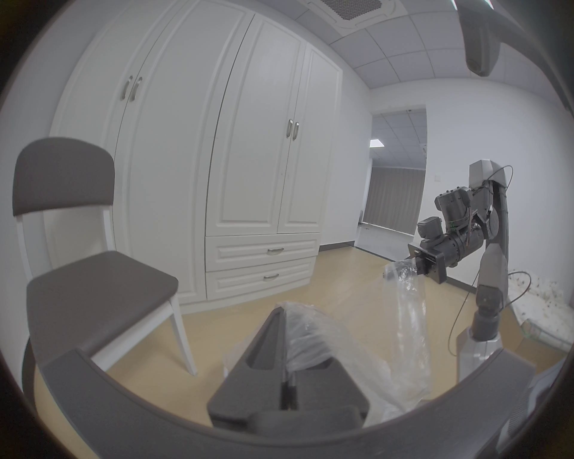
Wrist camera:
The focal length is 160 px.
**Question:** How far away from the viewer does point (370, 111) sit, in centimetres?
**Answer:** 211.2 cm

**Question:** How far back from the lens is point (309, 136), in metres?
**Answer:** 0.853 m

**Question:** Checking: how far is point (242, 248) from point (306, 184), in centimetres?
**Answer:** 54.0 cm

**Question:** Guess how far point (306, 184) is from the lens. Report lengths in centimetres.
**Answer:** 94.0 cm

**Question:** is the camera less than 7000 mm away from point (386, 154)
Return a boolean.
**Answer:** true

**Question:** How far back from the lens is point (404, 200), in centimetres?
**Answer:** 515.1 cm

